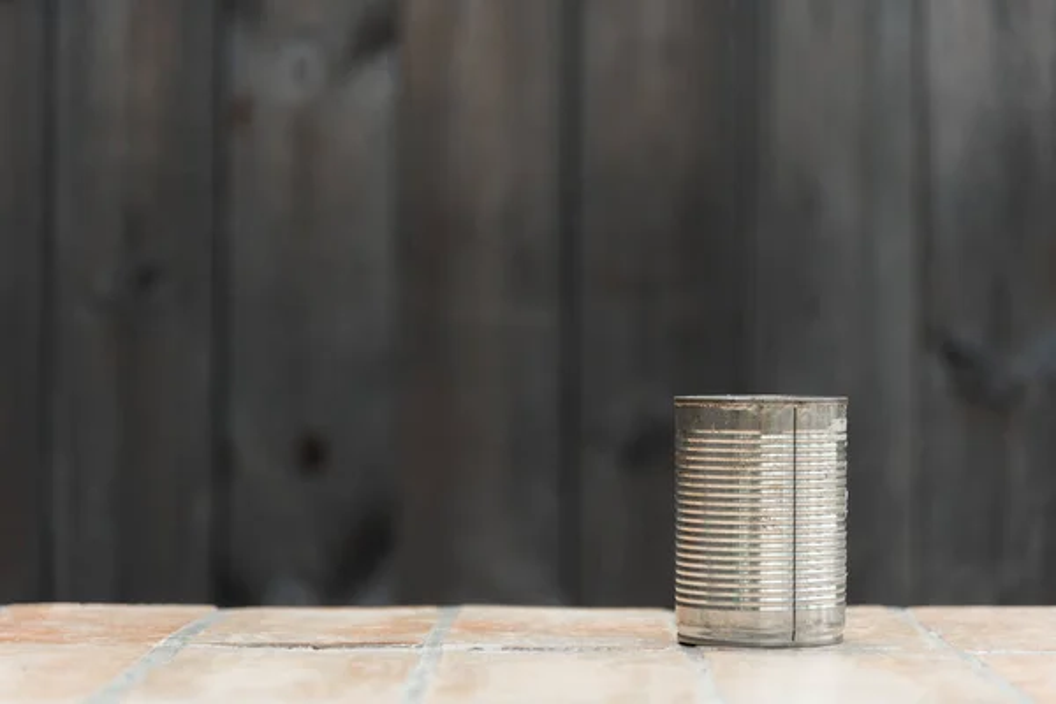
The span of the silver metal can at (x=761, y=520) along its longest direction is 110 mm.
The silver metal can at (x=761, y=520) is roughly 75 mm across.
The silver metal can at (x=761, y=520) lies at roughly 1082 mm from the camera.
